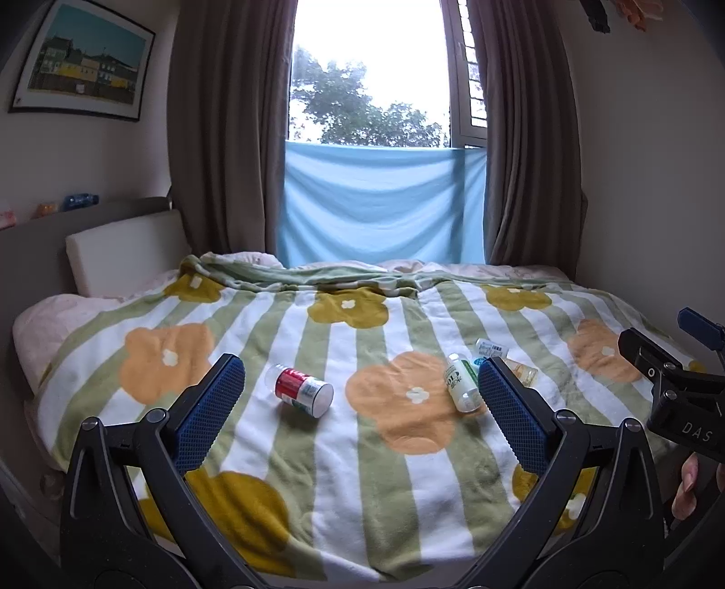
Question: Tell me the distance from the camera to pixel 184,136. [centimeters] Leave out the unit.
Answer: 101.2

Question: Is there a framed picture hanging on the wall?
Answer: Yes, a framed picture hangs on the left wall.

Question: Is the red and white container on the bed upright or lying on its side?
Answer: Lying on its side

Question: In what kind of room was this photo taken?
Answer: A bedroom

Question: What's the straight distance from pixel 180,249 over to the point at 302,390 (centimeters)? Leave out the unit.
Answer: 101.3

